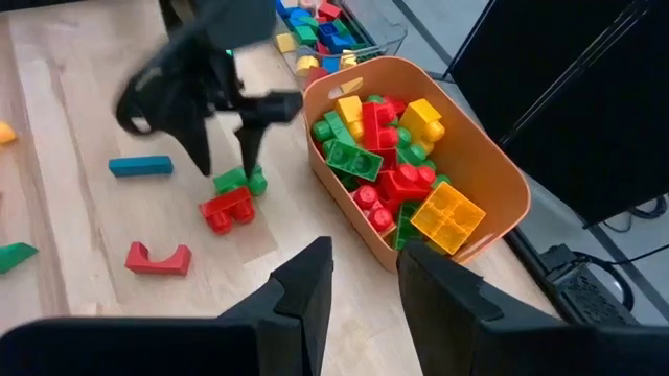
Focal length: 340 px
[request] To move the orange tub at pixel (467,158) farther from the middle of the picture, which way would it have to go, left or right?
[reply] right
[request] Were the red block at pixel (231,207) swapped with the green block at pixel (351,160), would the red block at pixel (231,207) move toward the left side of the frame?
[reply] no
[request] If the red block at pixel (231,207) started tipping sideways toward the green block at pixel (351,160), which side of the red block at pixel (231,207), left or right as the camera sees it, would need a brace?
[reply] right
